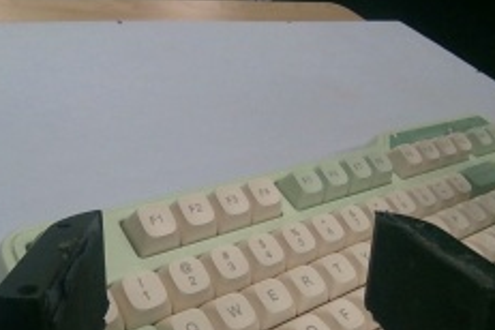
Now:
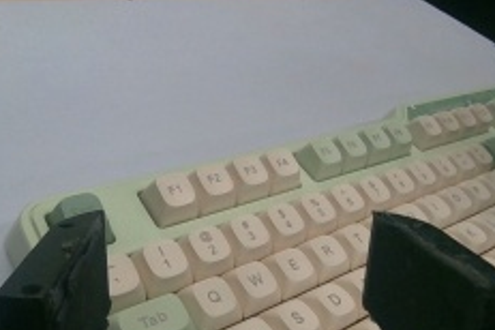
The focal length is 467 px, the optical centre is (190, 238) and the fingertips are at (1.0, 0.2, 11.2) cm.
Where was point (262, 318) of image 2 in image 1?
out of view
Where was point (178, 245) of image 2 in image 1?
[158, 276]
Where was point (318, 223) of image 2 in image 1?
[297, 254]
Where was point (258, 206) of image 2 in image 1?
[237, 236]
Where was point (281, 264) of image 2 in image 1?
[260, 295]
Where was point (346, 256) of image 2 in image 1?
[325, 286]
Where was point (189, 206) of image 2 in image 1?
[170, 236]
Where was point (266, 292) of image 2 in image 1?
[245, 324]
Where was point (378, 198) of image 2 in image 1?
[357, 227]
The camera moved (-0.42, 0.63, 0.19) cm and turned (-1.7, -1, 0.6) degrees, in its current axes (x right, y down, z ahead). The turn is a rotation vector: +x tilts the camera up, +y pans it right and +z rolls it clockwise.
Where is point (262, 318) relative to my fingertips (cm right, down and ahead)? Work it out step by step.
Same point in image 1: out of view, so can't triangulate
Depth by eye ≈ 16.1 cm
Right of the camera = (x − centre x) × depth / focal length = (262 − 190) × 16.1 / 467 = 2.5 cm
Down from the camera = (y − centre y) × depth / focal length = (318 − 238) × 16.1 / 467 = 2.8 cm
From the fingertips = (right, down, depth) − fingertips = (2.5, 2.8, 16.1) − (1.0, 0.2, 11.2) = (1.5, 2.6, 4.9) cm
Would closing now pinch that exact spot? no
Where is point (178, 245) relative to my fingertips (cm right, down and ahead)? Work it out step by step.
Same point in image 1: (158, 276)
Lens distortion: small
With the camera's turn undone = (158, 276) rotated by (1.7, 1, -0.6) degrees = (167, 262)
Shift in y = 262 − 245 = 17 px
Pixels from centre = 262 − 238 = 24 px
Depth = (focal length × move down − pixels from centre × move ahead) / shift = (467 × 0.63 − 24 × 0.19) / 17 = (294.21 − 4.56) / 17 = 289.65 / 17 = 17.0 cm
Right of the camera = (x − centre x) × depth / focal length = (178 − 190) × 17.0 / 467 = -0.4 cm
Down from the camera = (y − centre y) × depth / focal length = (245 − 238) × 17.0 / 467 = 0.3 cm
From the fingertips = (right, down, depth) − fingertips = (-0.4, 0.3, 17.0) − (1.0, 0.2, 11.2) = (-1.4, 0.1, 5.8) cm
Would closing now pinch that exact spot? no
